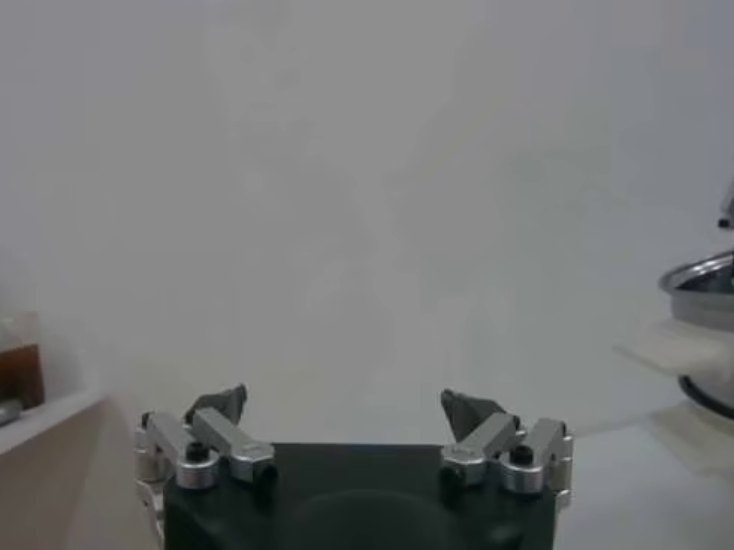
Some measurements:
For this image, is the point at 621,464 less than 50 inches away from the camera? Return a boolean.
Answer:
True
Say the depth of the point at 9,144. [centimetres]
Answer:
Around 65.2 centimetres
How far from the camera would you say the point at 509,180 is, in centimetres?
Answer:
Around 64.4 centimetres
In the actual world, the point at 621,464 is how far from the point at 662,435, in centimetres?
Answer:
Around 26.1 centimetres
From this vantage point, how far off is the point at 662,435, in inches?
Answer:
Around 13.5 inches
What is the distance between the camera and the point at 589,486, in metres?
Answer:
Around 0.538 metres
